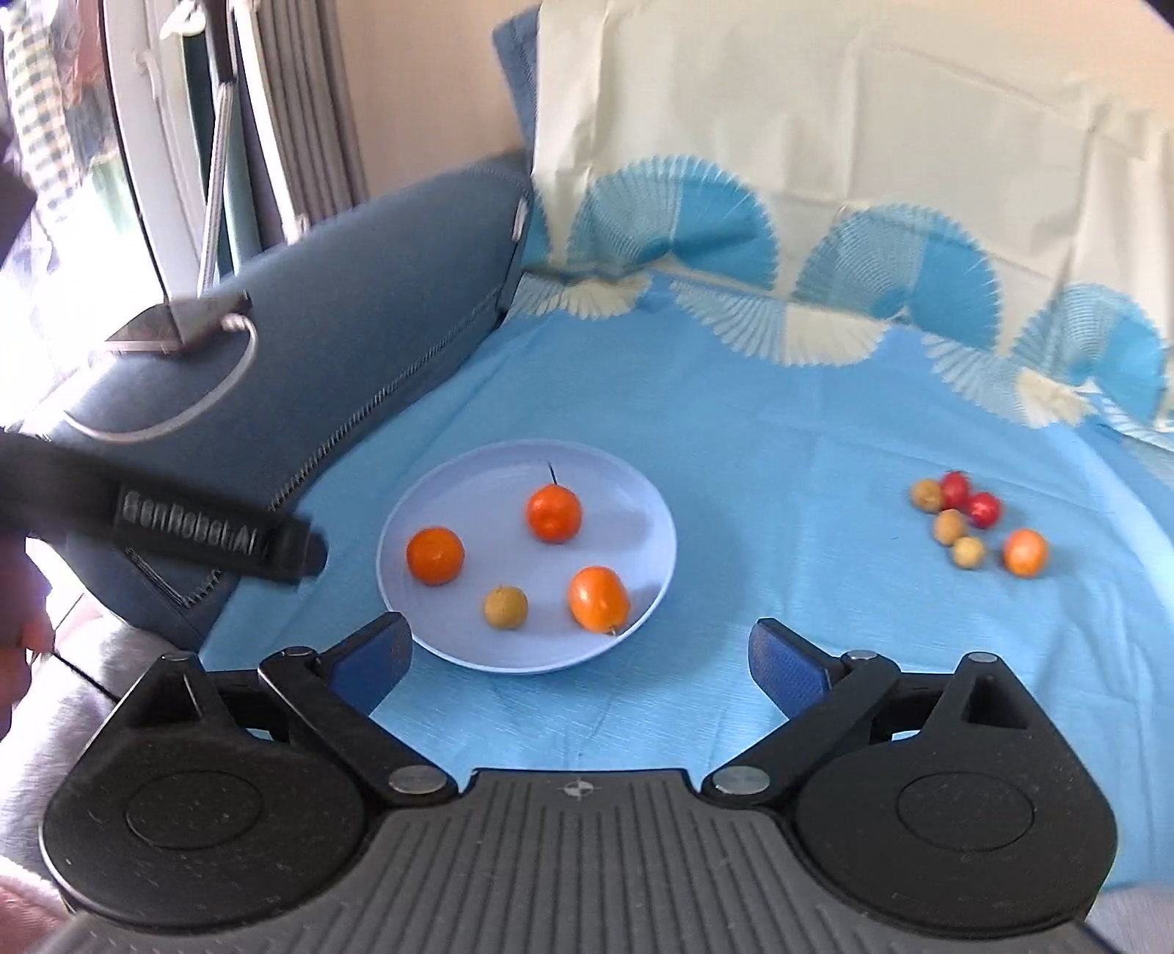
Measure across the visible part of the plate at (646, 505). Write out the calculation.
Real size ≈ 19.9 cm
Edges: (376, 557), (676, 557)
Size in the image = 676 − 376 = 300 px
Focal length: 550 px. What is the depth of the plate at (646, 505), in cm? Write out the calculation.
Distance = focal length × real size / size in the image = 550 × 19.9 / 300 = 36.5 cm
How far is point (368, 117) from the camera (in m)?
0.836
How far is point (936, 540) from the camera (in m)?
0.369
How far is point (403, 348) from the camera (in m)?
0.493
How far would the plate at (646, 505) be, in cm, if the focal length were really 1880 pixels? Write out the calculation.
Distance = focal length × real size / size in the image = 1880 × 19.9 / 300 = 124.7 cm
